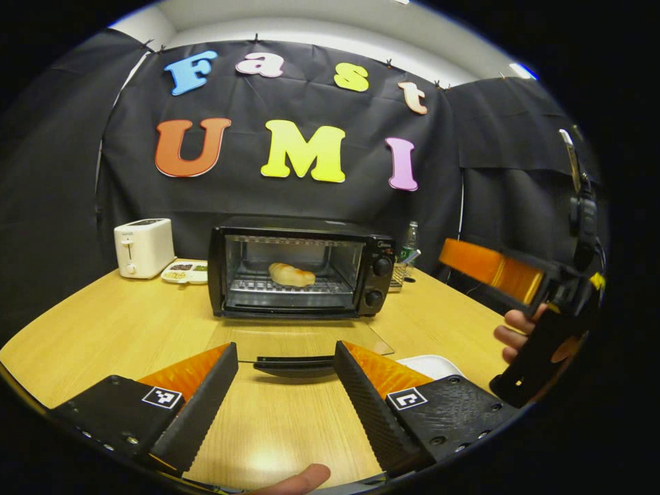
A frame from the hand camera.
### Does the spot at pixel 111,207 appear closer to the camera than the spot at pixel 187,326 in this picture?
no

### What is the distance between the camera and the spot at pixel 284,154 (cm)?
76.4 cm

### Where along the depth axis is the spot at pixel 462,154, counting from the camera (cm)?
89.1 cm

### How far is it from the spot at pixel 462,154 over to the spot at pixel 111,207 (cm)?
164.5 cm

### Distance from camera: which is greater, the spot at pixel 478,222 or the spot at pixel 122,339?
the spot at pixel 478,222

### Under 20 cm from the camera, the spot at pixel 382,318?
no

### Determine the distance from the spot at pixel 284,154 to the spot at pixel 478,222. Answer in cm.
98.6 cm

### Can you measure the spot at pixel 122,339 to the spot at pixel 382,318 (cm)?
49.2 cm

